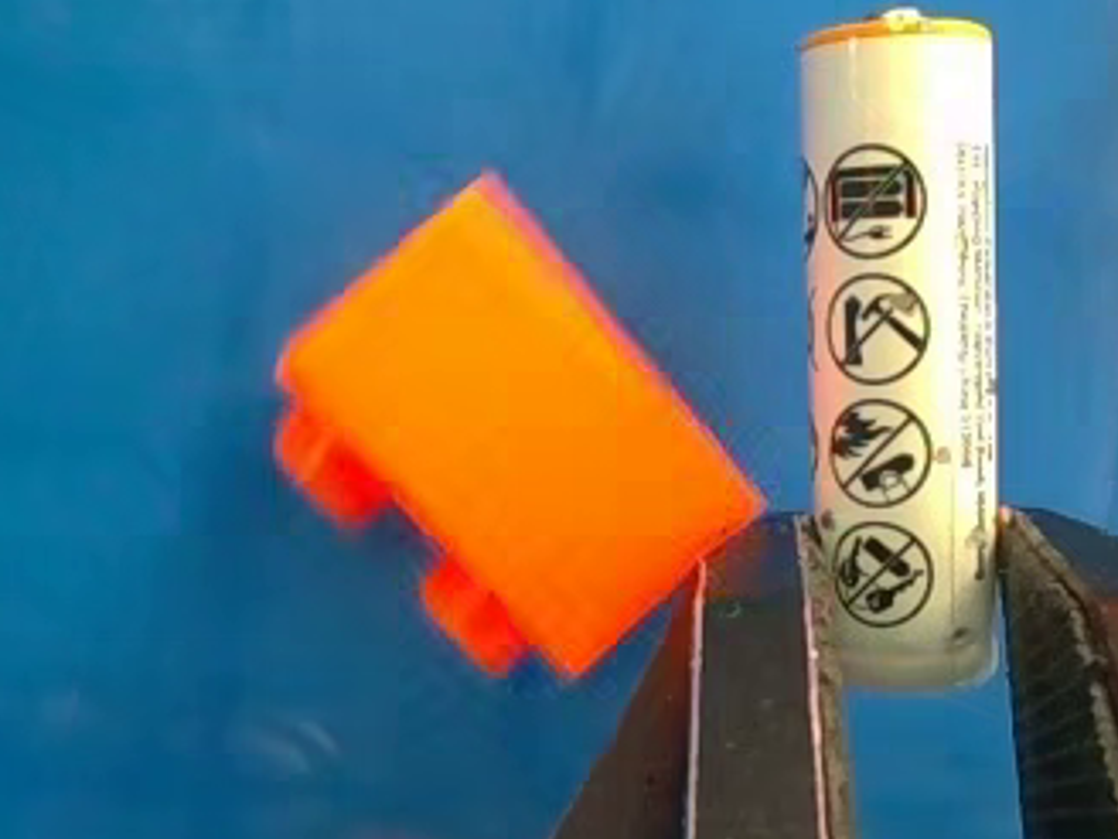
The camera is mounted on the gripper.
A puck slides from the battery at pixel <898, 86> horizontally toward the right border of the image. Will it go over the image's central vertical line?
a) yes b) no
b
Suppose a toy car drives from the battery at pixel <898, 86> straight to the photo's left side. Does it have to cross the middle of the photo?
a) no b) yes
b
